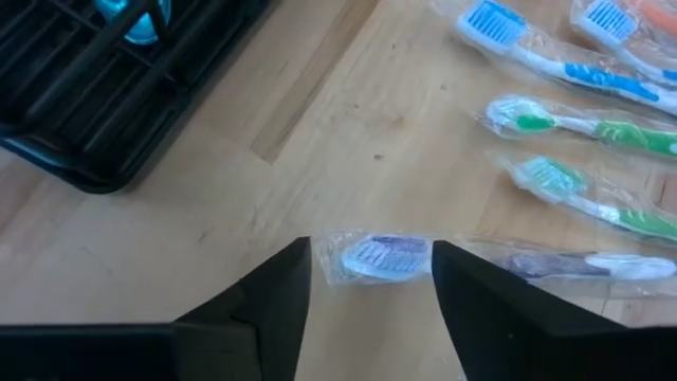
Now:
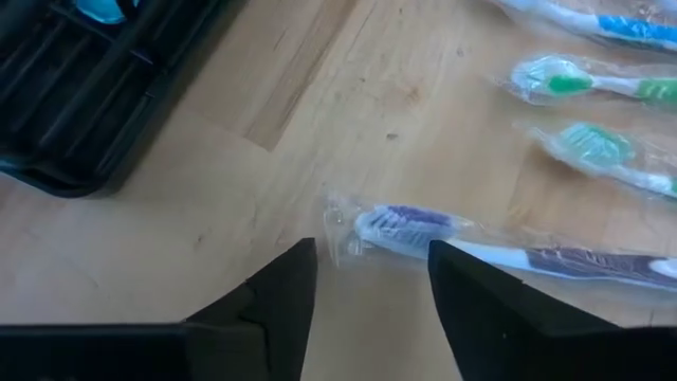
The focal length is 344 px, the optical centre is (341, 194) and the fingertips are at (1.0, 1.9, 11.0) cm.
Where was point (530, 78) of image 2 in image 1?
[502, 115]
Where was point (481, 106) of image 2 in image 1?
[459, 136]
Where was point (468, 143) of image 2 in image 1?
[440, 167]
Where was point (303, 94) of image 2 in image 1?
[302, 115]
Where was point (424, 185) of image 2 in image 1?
[403, 201]
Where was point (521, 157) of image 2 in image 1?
[491, 183]
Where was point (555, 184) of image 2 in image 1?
[520, 208]
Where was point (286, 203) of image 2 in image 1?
[281, 211]
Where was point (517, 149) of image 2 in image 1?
[488, 176]
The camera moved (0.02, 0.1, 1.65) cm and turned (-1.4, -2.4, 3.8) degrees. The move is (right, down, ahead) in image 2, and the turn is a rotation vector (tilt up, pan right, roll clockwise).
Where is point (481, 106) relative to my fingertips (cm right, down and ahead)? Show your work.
Match in image 1: (459, 136)
Lens distortion: small
With the camera's turn undone = (459, 136) rotated by (1.4, 2.4, -3.8) degrees = (471, 118)
Shift in y = 118 - 106 = 12 px
Pixels from centre = 118 - 194 = -76 px
Depth = (focal length * move down - pixels from centre * move ahead) / shift = (344 * 0.1 - (-76) * 1.65) / 12 = (34.4 - (-125.4)) / 12 = 159.8 / 12 = 13.3 cm
Right of the camera = (x - centre x) * depth / focal length = (481 - 341) * 13.3 / 344 = 5.4 cm
Down from the camera = (y - centre y) * depth / focal length = (106 - 194) * 13.3 / 344 = -3.4 cm
Offset = (right, down, depth) - fingertips = (5.4, -3.4, 13.3) - (1.0, 1.9, 11.0) = (4.4, -5.3, 2.3) cm
Is that point where the fingertips would close? no
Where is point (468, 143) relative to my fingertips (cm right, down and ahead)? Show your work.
Match in image 1: (440, 167)
Lens distortion: small
With the camera's turn undone = (440, 167) rotated by (1.4, 2.4, -3.8) degrees = (454, 151)
Shift in x = 454 - 468 = -14 px
Pixels from centre = 454 - 341 = 113 px
Depth = (focal length * move right - pixels from centre * move ahead) / shift = (344 * 0.02 - 113 * 1.65) / (-14) = (6.88 - 186.45) / (-14) = -179.57 / (-14) = 12.8 cm
Right of the camera = (x - centre x) * depth / focal length = (468 - 341) * 12.8 / 344 = 4.7 cm
Down from the camera = (y - centre y) * depth / focal length = (143 - 194) * 12.8 / 344 = -1.9 cm
Offset = (right, down, depth) - fingertips = (4.7, -1.9, 12.8) - (1.0, 1.9, 11.0) = (3.7, -3.8, 1.8) cm
Is that point where the fingertips would close? no
